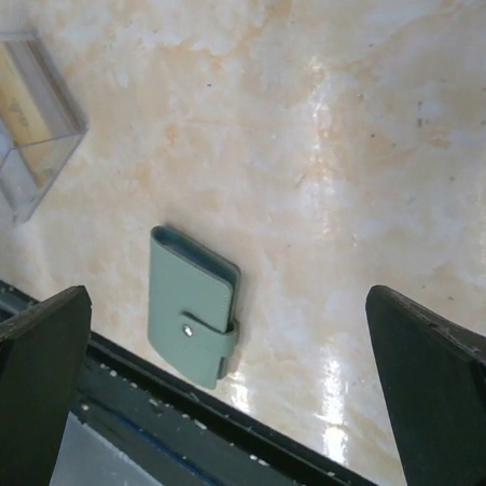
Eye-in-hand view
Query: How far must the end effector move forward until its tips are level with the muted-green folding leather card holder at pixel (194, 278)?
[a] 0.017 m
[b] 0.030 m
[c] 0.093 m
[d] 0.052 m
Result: c
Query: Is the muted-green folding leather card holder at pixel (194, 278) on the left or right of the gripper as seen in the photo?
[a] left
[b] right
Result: a
